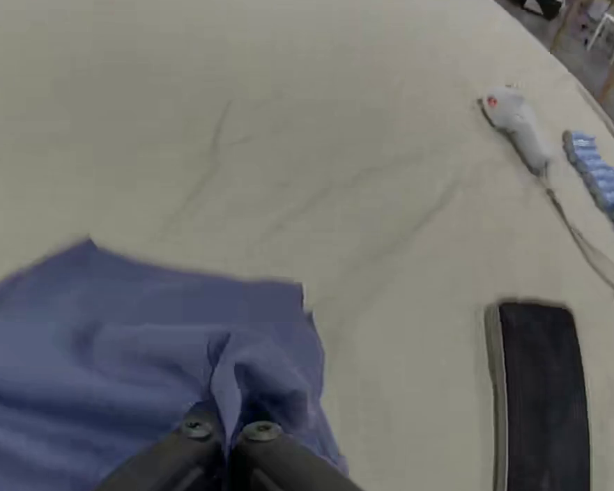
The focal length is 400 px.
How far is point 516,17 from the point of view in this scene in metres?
3.055

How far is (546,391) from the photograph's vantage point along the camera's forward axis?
231mm

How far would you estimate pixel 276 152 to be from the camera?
1.059 feet

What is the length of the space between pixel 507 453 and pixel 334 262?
171mm

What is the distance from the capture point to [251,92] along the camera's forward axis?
36.7 cm

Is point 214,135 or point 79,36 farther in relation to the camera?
point 79,36

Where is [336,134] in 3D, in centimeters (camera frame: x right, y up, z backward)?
(2.9, 10.0, -35.1)

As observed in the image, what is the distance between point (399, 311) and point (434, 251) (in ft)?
0.205

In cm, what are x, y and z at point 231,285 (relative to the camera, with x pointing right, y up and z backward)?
(-4.4, -2.4, -23.0)

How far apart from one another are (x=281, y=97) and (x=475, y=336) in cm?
27.4

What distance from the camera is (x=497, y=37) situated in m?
0.632

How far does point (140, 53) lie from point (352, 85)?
241 millimetres

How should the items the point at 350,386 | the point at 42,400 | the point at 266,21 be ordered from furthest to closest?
1. the point at 266,21
2. the point at 350,386
3. the point at 42,400

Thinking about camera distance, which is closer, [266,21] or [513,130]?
[513,130]

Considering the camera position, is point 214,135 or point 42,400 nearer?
point 42,400

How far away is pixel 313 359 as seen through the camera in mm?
221

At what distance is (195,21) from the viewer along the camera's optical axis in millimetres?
448

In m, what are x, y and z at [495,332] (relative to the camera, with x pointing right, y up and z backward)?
(0.133, -0.060, -0.258)

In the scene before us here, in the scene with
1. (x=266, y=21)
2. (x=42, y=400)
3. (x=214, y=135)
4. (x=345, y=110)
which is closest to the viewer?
(x=42, y=400)

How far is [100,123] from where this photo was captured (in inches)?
12.16

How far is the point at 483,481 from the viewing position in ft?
0.656

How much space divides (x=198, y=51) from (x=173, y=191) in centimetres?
22.0

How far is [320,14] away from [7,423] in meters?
0.589
